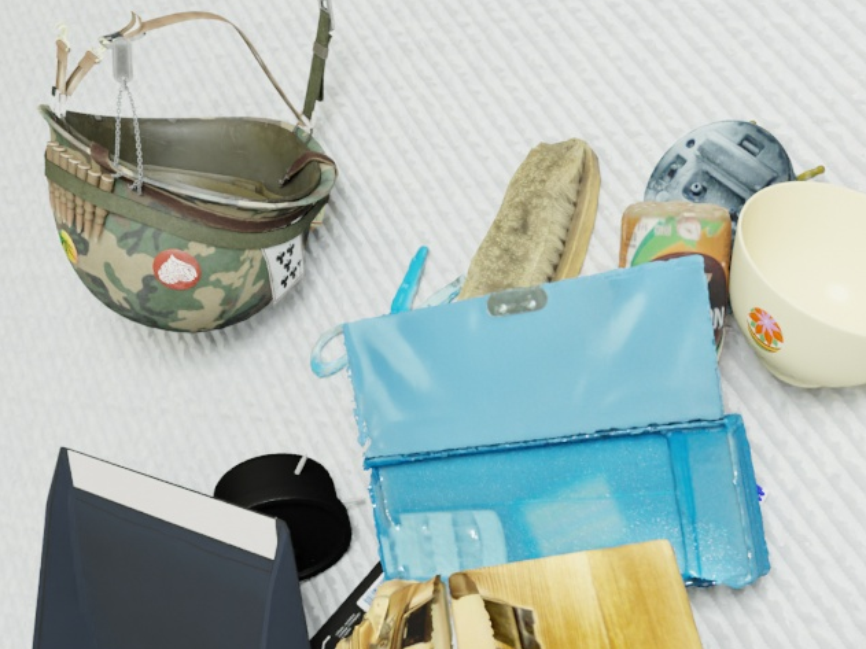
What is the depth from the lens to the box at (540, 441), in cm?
68.8
